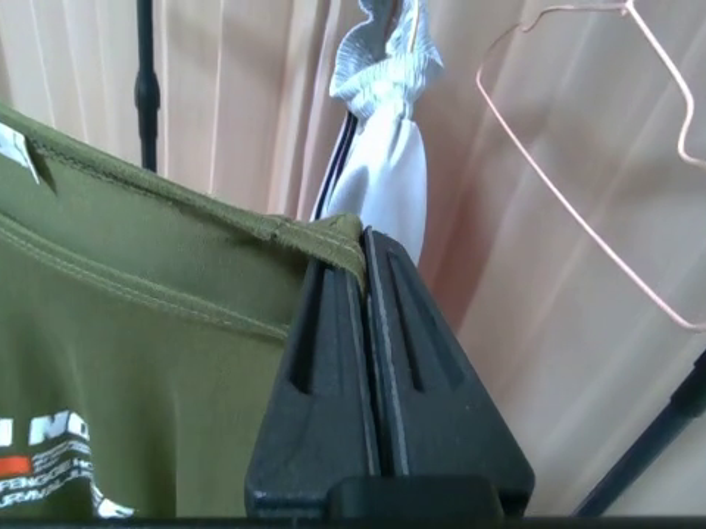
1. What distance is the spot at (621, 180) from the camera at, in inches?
The depth is 24.9in.
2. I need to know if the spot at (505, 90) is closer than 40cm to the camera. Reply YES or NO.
NO
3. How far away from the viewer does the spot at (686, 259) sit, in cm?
64.5cm or so.
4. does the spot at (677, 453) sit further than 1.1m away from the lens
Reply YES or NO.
NO
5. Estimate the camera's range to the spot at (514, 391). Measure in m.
0.872m.
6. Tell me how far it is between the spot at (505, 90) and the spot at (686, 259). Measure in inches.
Close to 12.7in.
